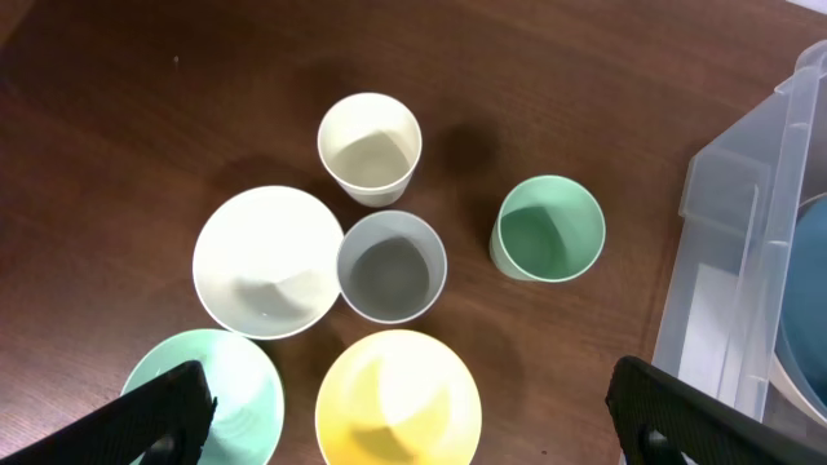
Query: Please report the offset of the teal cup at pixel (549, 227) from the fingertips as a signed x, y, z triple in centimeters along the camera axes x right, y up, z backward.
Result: 12.1, 3.9, -27.6
